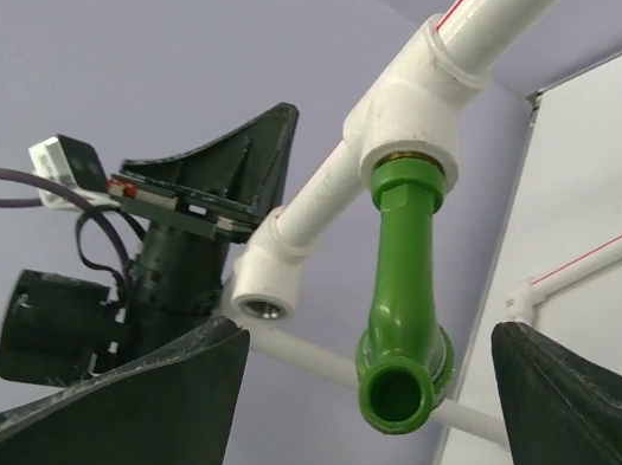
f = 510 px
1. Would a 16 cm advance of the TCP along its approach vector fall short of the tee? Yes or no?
No.
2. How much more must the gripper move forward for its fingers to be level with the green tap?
1.4 cm.
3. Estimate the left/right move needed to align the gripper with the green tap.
1.0 cm to the right.
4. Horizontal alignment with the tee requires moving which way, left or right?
Right.
